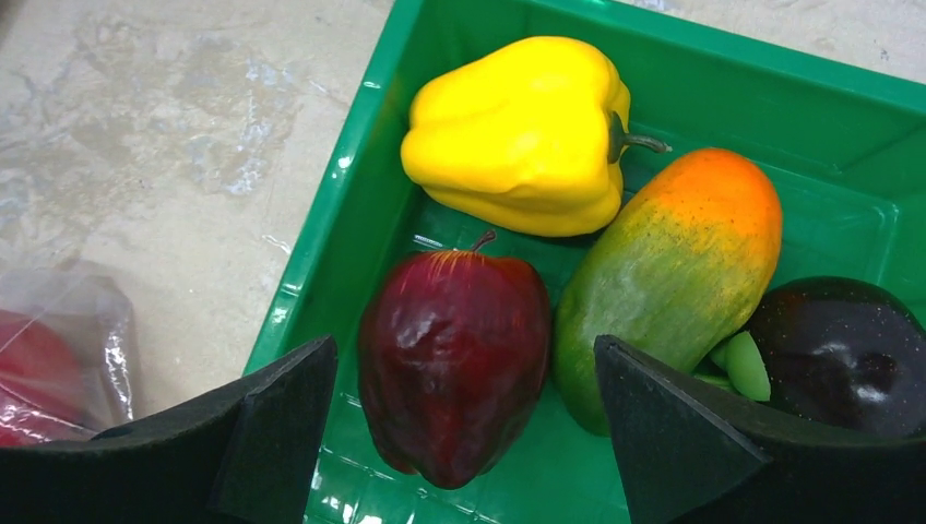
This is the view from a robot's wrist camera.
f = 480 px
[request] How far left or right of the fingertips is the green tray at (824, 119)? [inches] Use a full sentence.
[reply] For the fingers to line up with the green tray, the hand should shift 5.5 inches right.
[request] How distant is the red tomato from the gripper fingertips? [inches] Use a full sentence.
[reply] From the end effector fingertips to the red tomato it is 7.3 inches.
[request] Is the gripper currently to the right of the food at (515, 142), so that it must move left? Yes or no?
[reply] no
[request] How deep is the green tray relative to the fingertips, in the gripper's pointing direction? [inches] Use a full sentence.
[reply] Along where the gripper points, the separation between its tips and the green tray is 3.3 inches.
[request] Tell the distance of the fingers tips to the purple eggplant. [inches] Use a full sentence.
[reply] The straight-line distance between the gripper tips and the purple eggplant is 4.9 inches.
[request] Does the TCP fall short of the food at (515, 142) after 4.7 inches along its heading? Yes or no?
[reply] no
